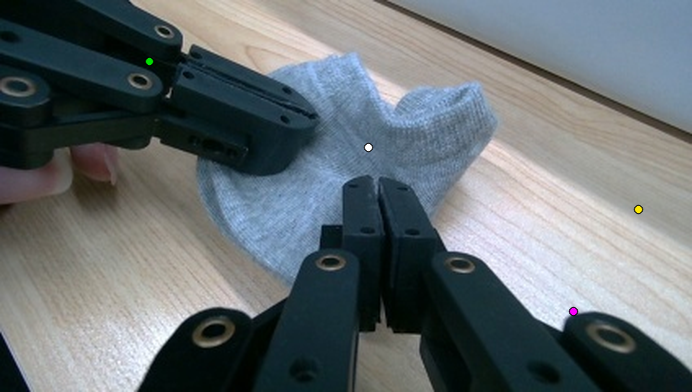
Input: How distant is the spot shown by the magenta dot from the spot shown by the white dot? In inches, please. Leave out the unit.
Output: 3.0
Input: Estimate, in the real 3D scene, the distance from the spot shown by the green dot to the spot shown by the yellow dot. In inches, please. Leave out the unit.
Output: 6.2
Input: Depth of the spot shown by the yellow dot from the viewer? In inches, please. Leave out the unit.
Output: 4.6
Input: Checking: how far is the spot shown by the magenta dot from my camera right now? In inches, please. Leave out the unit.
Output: 4.0
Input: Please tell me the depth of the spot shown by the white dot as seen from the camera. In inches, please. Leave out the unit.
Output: 3.9
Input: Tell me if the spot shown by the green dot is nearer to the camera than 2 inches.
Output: No.
